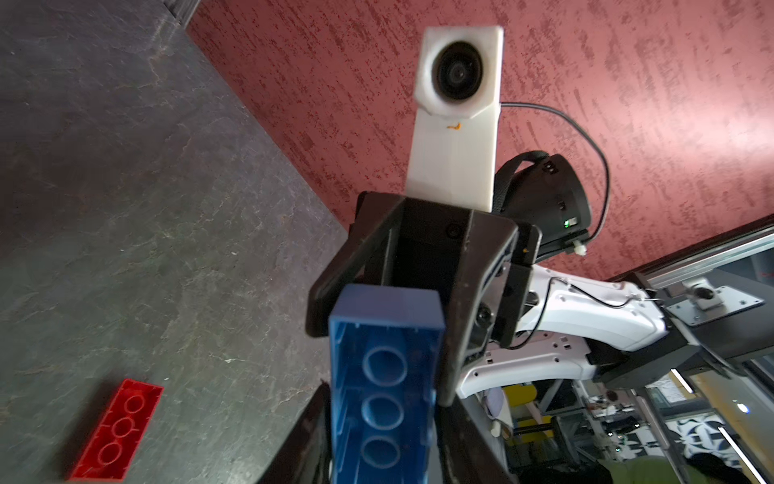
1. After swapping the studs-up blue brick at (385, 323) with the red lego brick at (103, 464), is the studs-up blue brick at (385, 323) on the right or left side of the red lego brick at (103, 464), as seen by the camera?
Left
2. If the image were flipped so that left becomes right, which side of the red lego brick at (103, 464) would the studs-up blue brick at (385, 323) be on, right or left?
Left
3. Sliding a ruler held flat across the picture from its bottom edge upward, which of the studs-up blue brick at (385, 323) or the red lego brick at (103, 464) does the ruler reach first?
The red lego brick
